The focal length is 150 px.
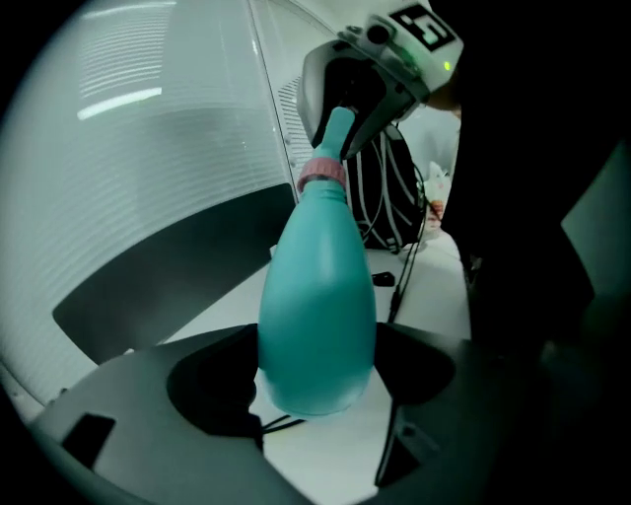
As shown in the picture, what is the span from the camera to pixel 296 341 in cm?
6.2

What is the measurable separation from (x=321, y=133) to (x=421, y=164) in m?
1.440

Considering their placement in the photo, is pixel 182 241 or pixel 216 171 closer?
pixel 182 241

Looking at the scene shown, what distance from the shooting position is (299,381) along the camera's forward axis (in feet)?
0.198

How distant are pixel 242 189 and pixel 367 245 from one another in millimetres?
468

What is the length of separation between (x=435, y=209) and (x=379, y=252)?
0.262m

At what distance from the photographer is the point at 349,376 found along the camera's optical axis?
63 millimetres

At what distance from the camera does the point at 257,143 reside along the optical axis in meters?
0.447

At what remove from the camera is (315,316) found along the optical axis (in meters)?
0.062

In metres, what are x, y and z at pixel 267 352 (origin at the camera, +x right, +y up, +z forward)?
(-0.025, -0.052, 0.066)

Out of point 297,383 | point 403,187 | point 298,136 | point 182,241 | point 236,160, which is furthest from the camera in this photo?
point 298,136

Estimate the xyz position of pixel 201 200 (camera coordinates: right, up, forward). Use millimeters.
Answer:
(-325, 146, 348)

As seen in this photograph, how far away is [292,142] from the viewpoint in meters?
0.546

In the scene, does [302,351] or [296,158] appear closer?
[302,351]

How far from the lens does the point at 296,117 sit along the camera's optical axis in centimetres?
54.1

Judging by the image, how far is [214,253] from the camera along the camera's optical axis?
0.367 meters

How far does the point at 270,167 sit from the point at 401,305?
61.9 cm

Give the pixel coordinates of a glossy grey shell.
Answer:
[314, 84]
